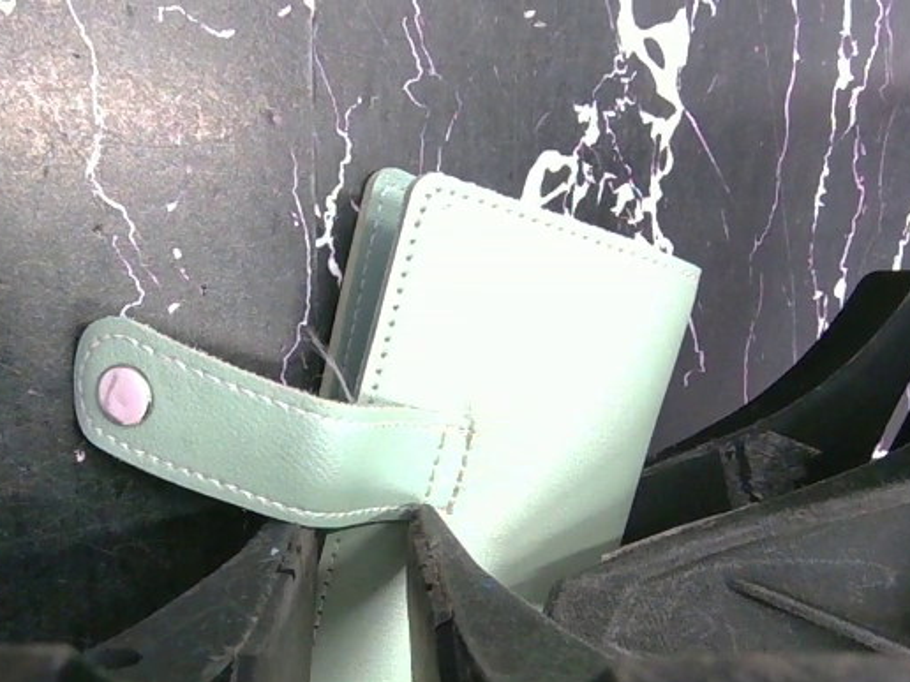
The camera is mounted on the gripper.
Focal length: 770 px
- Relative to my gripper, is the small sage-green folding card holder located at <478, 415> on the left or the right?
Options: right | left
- right
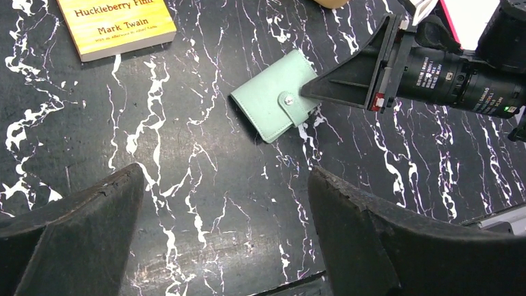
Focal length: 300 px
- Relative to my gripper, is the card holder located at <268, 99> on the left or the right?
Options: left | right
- right
